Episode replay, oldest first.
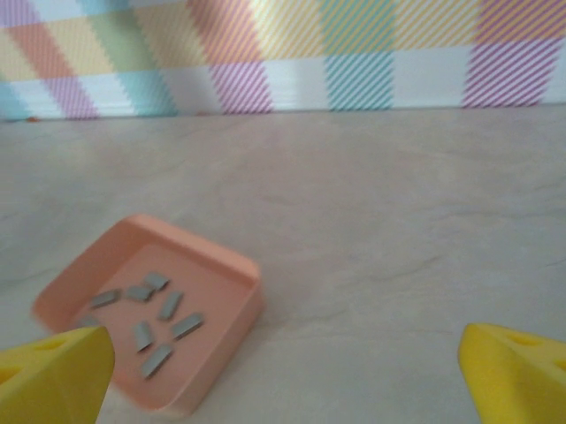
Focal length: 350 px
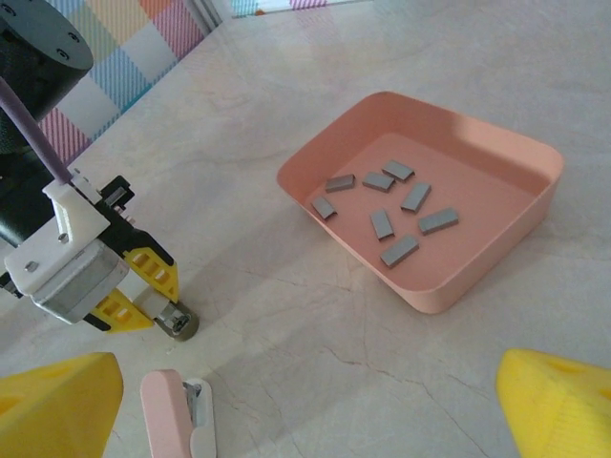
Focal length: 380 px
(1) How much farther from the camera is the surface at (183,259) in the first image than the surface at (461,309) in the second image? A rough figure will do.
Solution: 5 in
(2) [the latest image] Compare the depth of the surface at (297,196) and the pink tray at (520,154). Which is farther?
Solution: The surface at (297,196)
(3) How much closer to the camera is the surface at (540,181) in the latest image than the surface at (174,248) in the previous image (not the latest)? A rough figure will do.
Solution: 5 in
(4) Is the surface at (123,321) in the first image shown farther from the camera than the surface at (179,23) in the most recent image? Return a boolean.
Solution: False
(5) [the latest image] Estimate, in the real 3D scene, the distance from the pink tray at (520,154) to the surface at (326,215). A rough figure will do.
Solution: 6 in
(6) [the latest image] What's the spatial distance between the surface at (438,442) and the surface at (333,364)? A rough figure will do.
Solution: 3 in
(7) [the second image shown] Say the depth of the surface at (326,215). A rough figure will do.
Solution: 13 in
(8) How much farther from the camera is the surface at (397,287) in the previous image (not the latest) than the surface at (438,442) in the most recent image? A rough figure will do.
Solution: 4 in
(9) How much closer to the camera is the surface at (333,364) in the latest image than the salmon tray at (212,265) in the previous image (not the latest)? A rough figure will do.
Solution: 3 in
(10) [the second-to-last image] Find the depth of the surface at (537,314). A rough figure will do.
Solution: 10 in
